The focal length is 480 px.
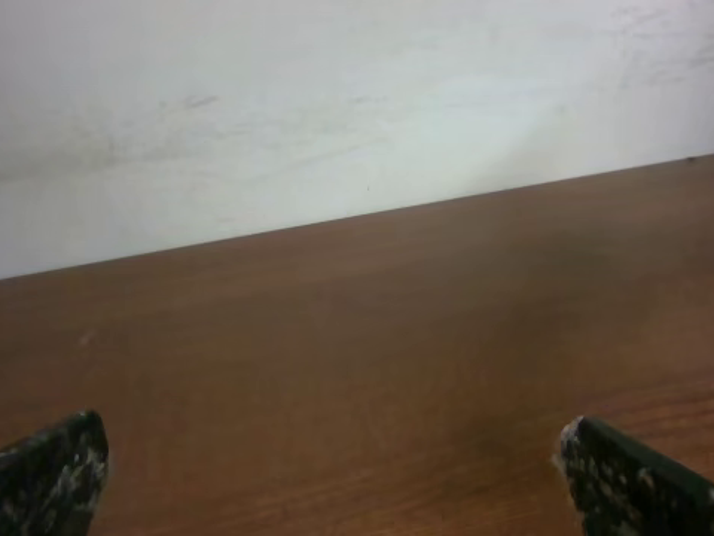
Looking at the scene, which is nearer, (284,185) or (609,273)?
(609,273)

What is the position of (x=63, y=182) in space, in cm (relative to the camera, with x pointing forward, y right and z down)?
(55.1, -34.1, -9.9)

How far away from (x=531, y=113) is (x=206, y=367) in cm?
50.6

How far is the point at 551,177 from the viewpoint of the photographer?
678 millimetres

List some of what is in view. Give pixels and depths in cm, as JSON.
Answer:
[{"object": "white wall", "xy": [316, 103], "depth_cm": 57.0}]

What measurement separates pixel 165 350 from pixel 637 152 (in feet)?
2.192

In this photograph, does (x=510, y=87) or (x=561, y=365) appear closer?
(x=561, y=365)

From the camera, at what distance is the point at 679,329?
0.380 metres

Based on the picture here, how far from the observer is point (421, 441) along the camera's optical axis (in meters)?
0.310

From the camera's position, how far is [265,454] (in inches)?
12.27

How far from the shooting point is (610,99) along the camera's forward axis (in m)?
0.641

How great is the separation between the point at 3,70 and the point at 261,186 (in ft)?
0.953

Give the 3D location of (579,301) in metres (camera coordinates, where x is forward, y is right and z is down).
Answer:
(0.425, 0.194, 0.029)

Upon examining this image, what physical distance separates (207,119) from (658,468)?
56.4cm

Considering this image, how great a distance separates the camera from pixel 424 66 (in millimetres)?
575

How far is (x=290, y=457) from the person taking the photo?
1.013ft

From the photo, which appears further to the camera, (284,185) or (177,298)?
(284,185)

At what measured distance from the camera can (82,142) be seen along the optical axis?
53.7 centimetres
